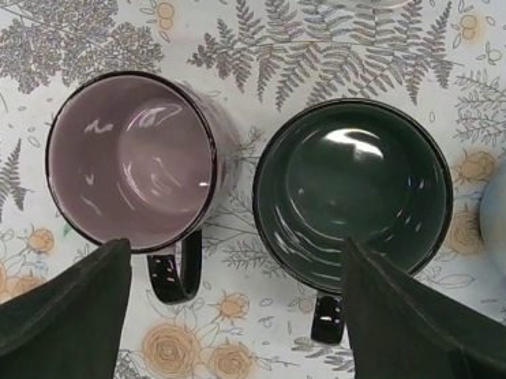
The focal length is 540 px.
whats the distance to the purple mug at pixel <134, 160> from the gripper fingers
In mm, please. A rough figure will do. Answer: Close to 207 mm.
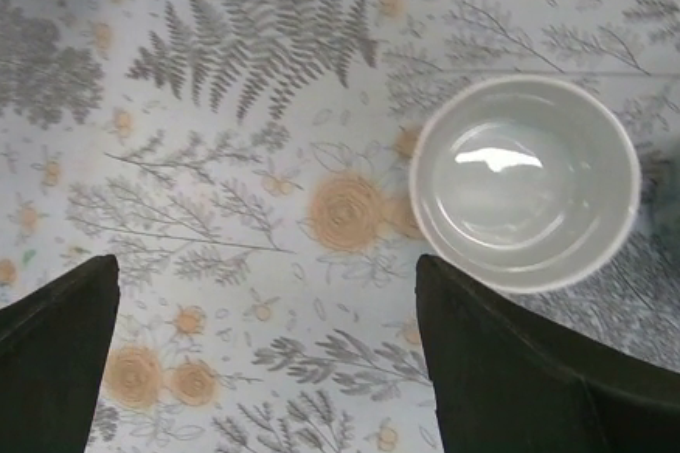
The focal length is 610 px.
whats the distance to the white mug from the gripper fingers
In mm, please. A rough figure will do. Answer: Close to 223 mm.
